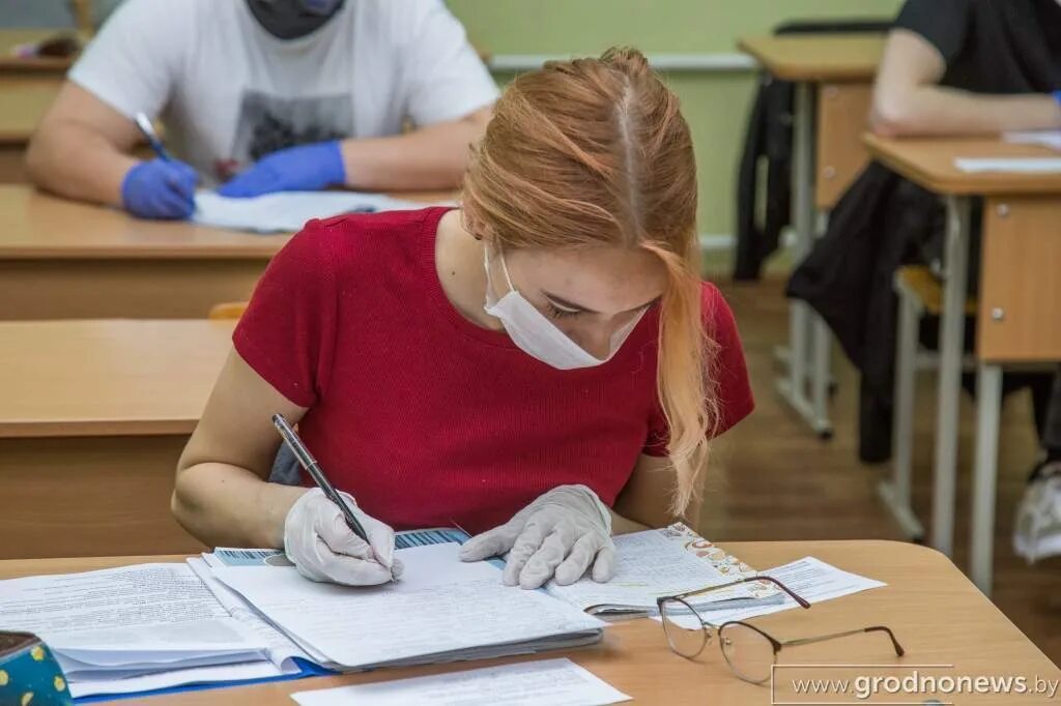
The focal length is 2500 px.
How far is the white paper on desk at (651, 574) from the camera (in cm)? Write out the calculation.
Opposite edges: (548, 590), (755, 571)
Actual size ≈ 20.9 cm
Size in pixels = √((755 - 548)² + (590 - 571)²) = 208 px
Distance = focal length × actual size / size in pixels = 2500 × 20.9 / 208 = 251.2 cm
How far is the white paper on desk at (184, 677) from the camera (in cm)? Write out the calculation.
Opposite edges: (69, 690), (299, 668)
Actual size ≈ 21.3 cm
Size in pixels = √((299 - 69)² + (690 - 668)²) = 231 px
Distance = focal length × actual size / size in pixels = 2500 × 21.3 / 231 = 230.5 cm
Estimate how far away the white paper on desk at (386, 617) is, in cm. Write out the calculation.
Opposite edges: (215, 568), (604, 627)
Actual size ≈ 37.8 cm
Size in pixels = √((604 - 215)² + (627 - 568)²) = 393 px
Distance = focal length × actual size / size in pixels = 2500 × 37.8 / 393 = 240.5 cm
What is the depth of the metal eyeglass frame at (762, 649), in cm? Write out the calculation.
Opposite edges: (657, 599), (904, 654)
Actual size ≈ 24.3 cm
Size in pixels = √((904 - 657)² + (654 - 599)²) = 253 px
Distance = focal length × actual size / size in pixels = 2500 × 24.3 / 253 = 240.1 cm
